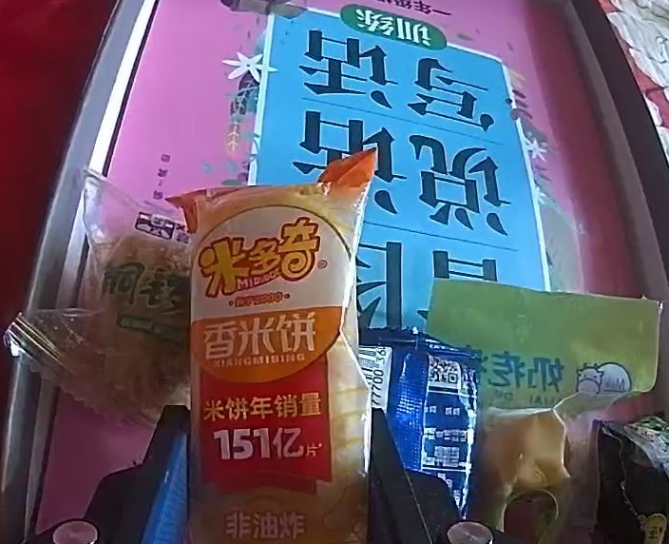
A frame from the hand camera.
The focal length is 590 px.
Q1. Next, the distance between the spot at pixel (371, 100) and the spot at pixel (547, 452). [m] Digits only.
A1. 0.146

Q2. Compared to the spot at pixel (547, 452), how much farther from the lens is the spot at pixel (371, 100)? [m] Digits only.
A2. 0.078

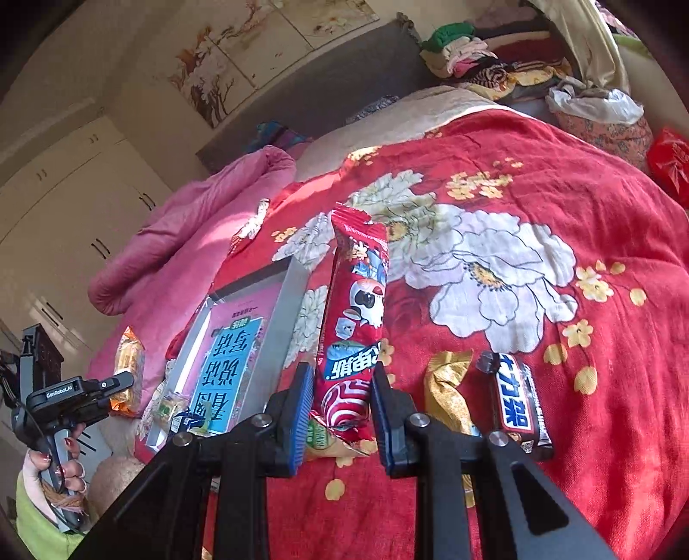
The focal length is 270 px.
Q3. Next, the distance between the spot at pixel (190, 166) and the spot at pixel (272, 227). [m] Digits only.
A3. 2.508

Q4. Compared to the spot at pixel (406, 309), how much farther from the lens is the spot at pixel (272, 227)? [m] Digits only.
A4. 0.356

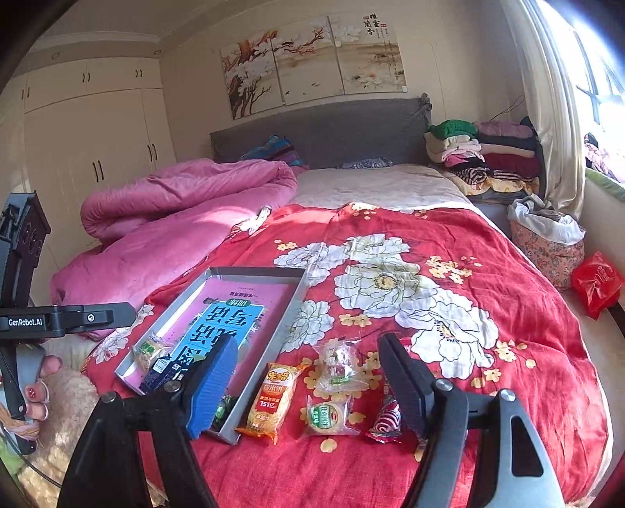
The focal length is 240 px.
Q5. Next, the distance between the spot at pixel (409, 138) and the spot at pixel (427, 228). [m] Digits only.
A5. 1.591

